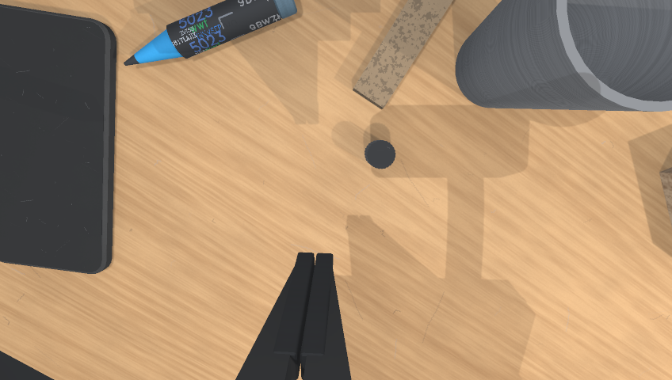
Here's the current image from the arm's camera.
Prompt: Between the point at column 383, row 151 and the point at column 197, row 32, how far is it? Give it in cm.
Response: 12.1 cm

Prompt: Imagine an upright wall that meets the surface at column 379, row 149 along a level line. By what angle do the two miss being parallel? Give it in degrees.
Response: 90°

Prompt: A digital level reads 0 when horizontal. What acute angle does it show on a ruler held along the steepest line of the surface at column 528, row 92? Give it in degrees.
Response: 84°

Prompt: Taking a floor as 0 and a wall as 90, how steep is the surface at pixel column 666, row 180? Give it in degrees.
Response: 90°

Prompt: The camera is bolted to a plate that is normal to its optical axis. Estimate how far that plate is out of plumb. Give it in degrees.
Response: 80°

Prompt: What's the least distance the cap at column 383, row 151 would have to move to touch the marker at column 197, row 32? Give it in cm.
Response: 8.5 cm

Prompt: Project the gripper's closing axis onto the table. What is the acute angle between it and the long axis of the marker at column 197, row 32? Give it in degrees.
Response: 22°

